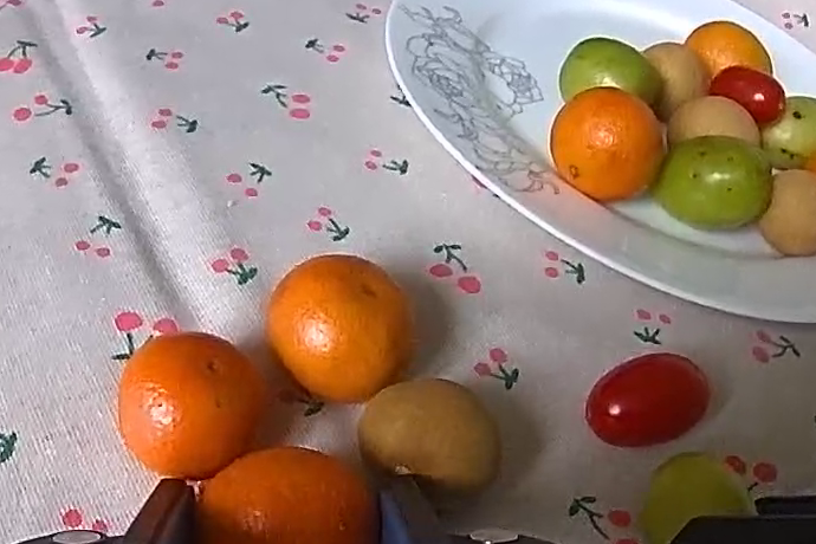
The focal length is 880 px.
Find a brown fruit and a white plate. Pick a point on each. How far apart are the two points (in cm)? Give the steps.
Brown fruit: at (432, 428), depth: about 16.5 cm
White plate: at (484, 27), depth: about 30.0 cm
Offset in the image plane: about 12.6 cm
Depth offset = 30.0 - 16.5 = 13.5 cm
Total distance = sqrt(offset in the image plane^2 + depth offset^2) = sqrt(12.6^2 + 13.5^2) = 18.5 cm
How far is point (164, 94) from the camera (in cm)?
26.0
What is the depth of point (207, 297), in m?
0.209
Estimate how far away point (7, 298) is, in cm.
20.2
